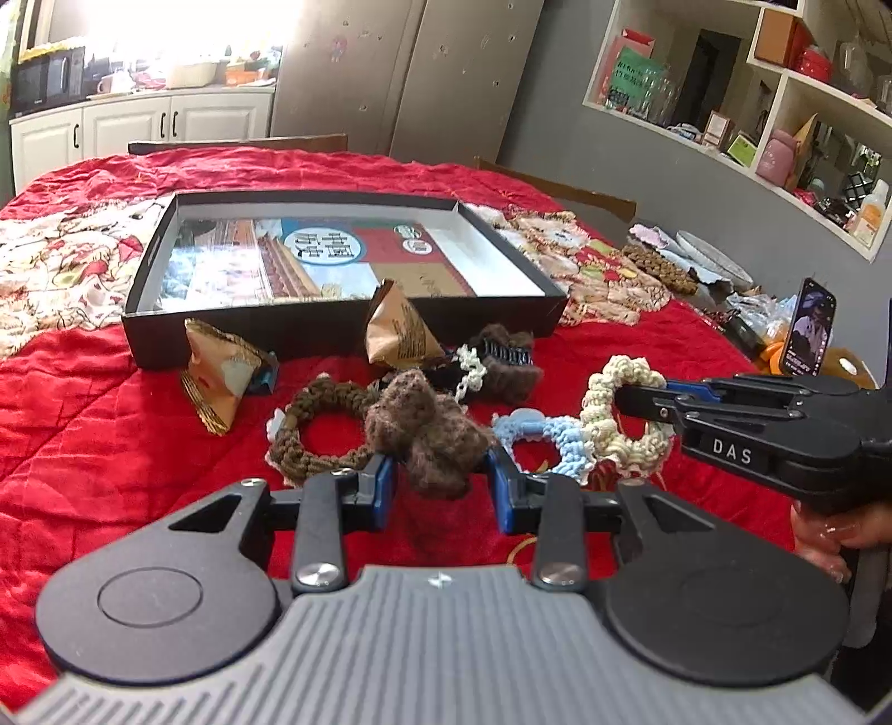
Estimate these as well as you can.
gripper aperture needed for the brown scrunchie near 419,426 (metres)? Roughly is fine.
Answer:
That'd be about 0.03 metres.
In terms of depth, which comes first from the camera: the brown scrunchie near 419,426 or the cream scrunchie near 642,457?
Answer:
The brown scrunchie, it seems.
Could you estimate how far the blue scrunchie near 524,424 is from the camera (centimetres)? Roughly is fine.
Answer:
Somewhere near 23 centimetres.
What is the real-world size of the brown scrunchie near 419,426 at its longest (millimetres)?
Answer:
Around 39 millimetres, longest side.
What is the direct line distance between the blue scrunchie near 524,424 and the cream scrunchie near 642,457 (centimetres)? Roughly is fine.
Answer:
I'd say 7 centimetres.
